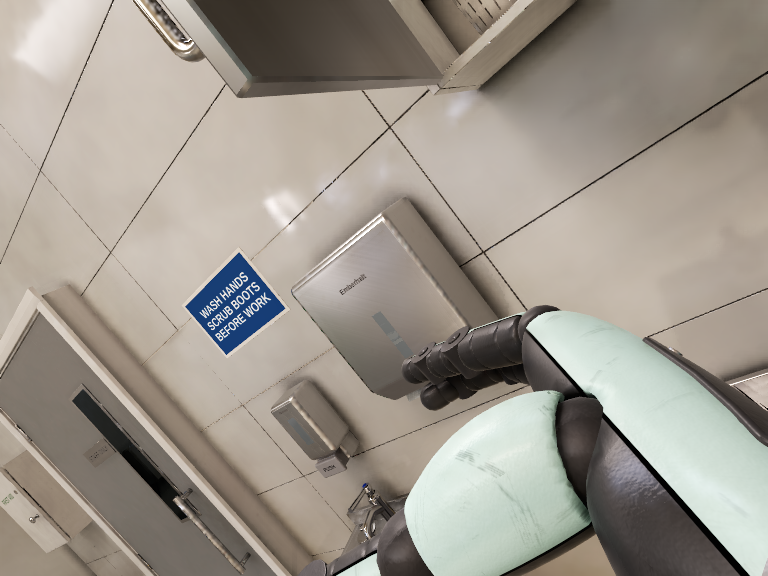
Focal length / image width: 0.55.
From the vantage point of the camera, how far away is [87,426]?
1.56m

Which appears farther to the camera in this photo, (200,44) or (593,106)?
(593,106)

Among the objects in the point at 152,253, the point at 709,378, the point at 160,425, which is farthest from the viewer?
the point at 160,425

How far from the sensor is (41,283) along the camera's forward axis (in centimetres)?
147.6

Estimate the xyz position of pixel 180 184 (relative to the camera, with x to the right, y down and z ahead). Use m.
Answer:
(-0.496, -0.252, 1.063)

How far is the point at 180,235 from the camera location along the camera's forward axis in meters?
1.13

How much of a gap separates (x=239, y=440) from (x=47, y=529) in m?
1.43

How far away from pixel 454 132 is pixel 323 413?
764 mm

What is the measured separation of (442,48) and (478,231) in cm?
32.5

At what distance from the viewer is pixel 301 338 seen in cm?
112.2

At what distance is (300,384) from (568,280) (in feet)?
2.34

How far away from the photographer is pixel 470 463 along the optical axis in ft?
0.25

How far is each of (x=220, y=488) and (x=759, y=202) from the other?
1.57m

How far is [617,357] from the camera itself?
0.257 ft

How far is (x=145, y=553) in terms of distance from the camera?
183.9cm

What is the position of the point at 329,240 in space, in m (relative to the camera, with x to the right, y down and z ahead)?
(-0.121, -0.105, 0.967)

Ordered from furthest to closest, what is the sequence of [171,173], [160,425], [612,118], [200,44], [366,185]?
[160,425] > [171,173] > [366,185] > [612,118] > [200,44]

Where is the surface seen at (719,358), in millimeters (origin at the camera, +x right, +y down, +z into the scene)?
(586, 123, 762)

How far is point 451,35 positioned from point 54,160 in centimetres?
113.2

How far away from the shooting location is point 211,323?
1228 mm

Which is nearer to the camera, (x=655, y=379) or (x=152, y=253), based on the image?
(x=655, y=379)

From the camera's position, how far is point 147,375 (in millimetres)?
1449

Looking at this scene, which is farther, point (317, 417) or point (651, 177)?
point (317, 417)
